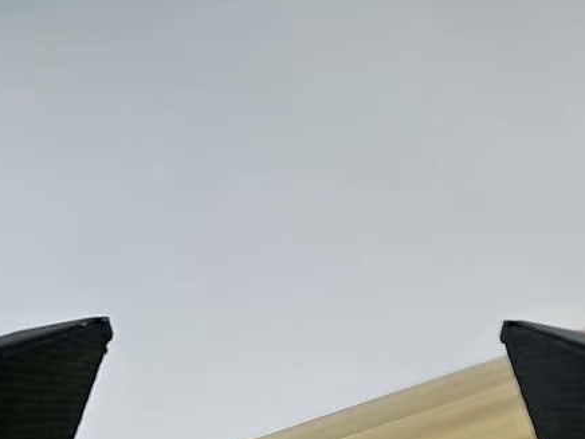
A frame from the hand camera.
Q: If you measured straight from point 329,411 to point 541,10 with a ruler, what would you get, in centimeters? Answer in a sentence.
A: As the crow flies, point 329,411 to point 541,10 is 70.4 cm.
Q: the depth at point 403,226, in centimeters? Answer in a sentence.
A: Relative to the camera, point 403,226 sits at a depth of 61.7 cm.
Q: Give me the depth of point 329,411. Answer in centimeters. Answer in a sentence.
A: From the look of it, point 329,411 is 56.7 cm from the camera.
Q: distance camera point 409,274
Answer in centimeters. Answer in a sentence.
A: The scene depth at point 409,274 is 59.8 cm.
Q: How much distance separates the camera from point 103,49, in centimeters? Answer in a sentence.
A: Measured from the camera, point 103,49 is 68.0 cm away.
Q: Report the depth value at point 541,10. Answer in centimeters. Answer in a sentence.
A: Point 541,10 has a depth from the camera of 68.6 cm.
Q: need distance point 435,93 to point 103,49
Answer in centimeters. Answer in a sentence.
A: The estimated distance from point 103,49 to point 435,93 is 51.7 cm.
